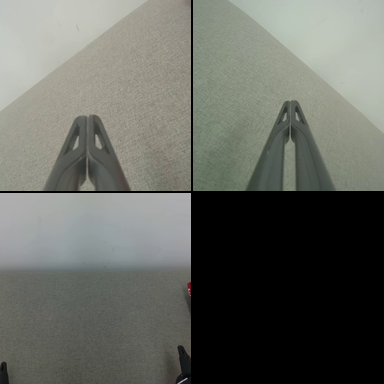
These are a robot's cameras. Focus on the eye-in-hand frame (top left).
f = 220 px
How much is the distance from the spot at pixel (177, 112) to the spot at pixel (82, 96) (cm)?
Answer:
14.4 cm or so.
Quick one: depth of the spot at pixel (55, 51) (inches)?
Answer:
Around 24.4 in.
